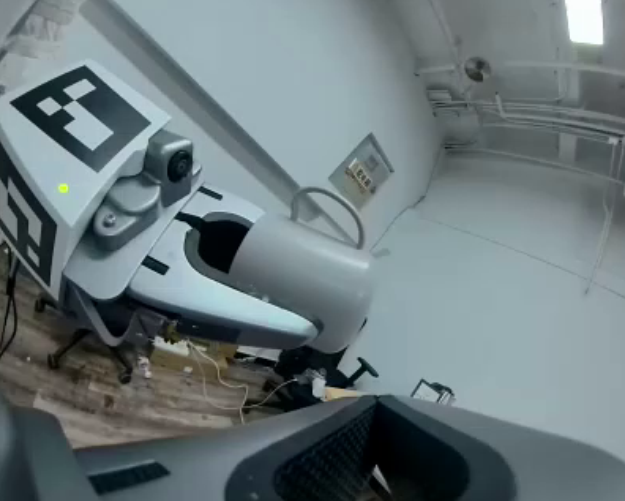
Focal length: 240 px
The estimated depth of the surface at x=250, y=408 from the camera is 1.33m.
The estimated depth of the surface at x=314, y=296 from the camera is 0.14m.
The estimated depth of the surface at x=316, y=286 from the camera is 0.14m.
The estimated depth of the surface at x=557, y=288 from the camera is 0.99m.
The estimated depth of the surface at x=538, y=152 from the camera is 1.43m.
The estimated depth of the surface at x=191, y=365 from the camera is 1.35m.
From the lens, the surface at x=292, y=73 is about 1.38m away.
